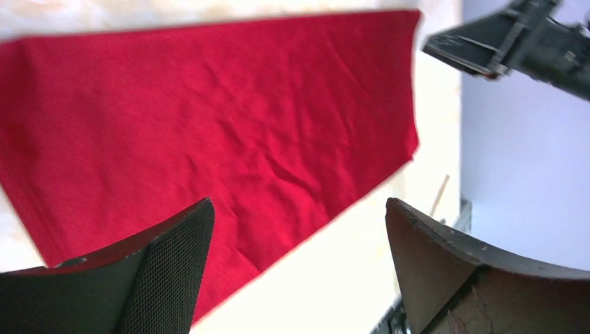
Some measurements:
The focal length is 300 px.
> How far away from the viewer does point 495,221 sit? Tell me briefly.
I'd say 75.6cm.
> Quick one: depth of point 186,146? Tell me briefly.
Somewhere near 23.4cm.
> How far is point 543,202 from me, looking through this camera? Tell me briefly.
Maybe 65.4cm.
